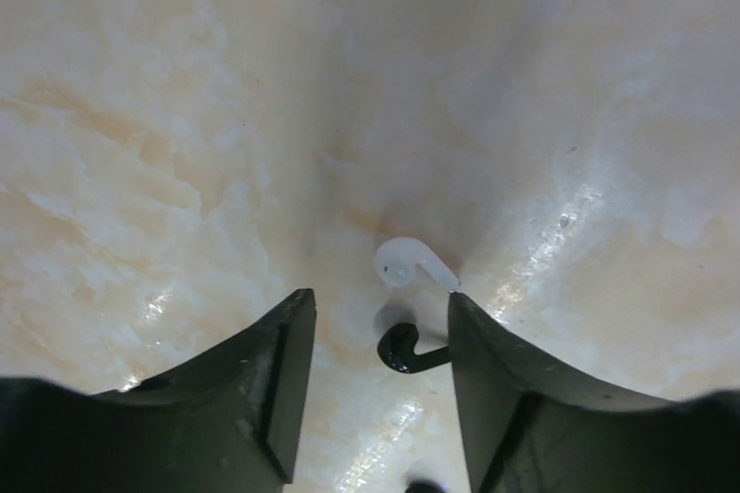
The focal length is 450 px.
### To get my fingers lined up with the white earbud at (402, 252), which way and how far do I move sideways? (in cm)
0.9 to the right

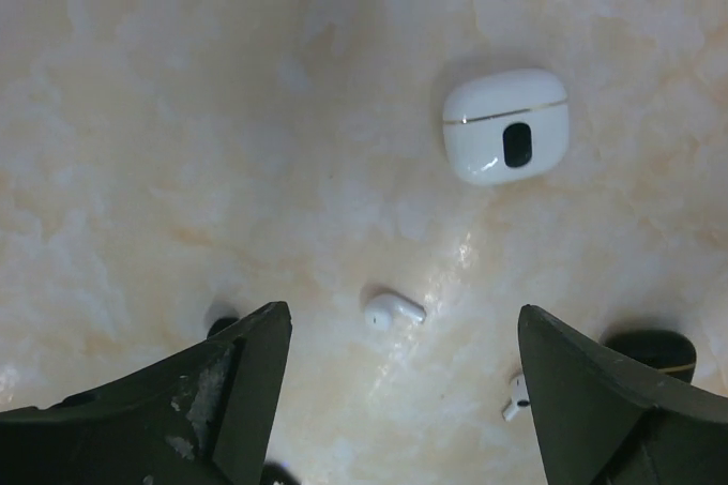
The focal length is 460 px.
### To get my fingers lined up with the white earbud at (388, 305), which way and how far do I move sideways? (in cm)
0.6 to the left

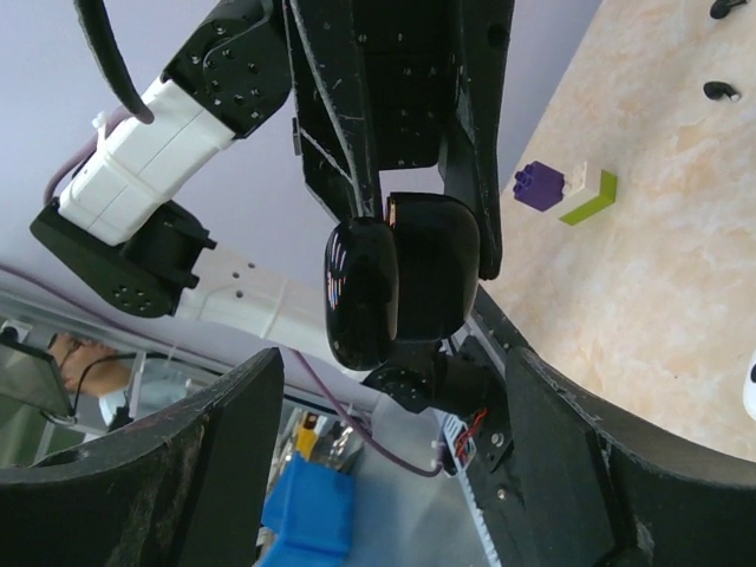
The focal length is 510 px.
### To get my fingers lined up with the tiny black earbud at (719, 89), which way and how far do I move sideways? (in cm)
25.8 to the right

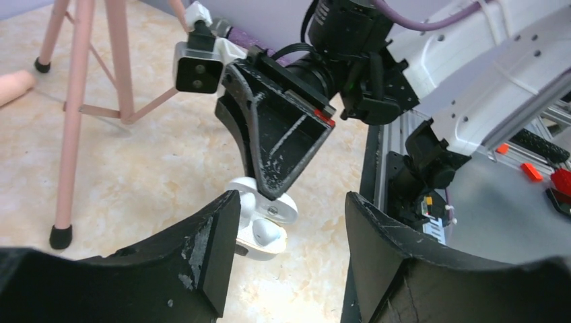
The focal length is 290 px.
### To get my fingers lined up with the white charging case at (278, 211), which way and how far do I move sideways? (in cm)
0.8 to the left

